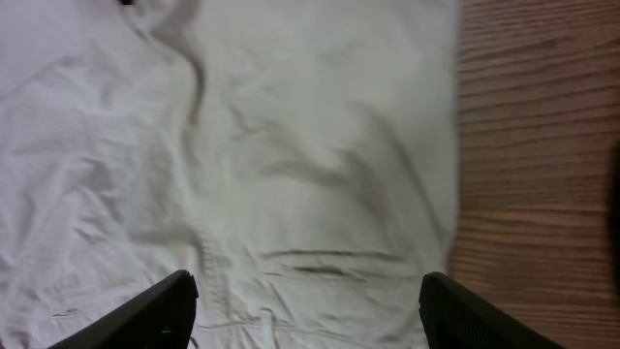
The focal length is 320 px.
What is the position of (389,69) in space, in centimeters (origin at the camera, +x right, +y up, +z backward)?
(6.5, 8.2, -24.7)

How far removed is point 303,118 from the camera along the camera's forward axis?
217 millimetres

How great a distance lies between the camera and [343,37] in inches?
9.91

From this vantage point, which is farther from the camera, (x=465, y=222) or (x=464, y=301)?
(x=465, y=222)

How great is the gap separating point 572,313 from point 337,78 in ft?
0.851

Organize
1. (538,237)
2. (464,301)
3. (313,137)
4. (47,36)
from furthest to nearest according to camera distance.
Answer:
(47,36) → (538,237) → (313,137) → (464,301)

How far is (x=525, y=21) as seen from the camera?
0.718 feet

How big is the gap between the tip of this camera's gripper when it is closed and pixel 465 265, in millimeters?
210

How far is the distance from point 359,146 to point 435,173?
8.1cm

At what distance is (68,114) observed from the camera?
0.889 feet

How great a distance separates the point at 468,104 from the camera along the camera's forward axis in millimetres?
236

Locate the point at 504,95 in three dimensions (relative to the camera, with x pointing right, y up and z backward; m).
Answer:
(0.145, 0.057, -0.229)

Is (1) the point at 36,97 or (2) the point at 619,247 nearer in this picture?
(2) the point at 619,247

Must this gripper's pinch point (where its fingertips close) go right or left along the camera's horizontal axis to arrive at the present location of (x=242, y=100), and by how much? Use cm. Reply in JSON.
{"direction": "left", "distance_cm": 4.6}

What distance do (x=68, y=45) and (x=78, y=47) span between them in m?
0.012

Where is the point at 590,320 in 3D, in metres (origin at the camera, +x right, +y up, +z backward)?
(0.216, -0.112, -0.238)

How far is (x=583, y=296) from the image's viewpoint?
0.775 feet

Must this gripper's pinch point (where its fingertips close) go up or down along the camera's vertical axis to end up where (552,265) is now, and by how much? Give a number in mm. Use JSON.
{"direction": "down", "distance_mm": 36}

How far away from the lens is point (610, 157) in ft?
0.717

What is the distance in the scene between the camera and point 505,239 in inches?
9.63

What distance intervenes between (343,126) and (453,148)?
0.317 feet

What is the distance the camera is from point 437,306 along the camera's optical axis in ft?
0.275

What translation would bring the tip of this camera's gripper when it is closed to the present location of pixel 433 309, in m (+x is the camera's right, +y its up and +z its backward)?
(0.035, -0.003, 0.009)

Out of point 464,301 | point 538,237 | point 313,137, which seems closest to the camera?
point 464,301

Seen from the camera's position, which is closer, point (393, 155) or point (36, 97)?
point (393, 155)

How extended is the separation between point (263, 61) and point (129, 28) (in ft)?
0.386

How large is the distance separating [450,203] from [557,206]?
0.242 feet
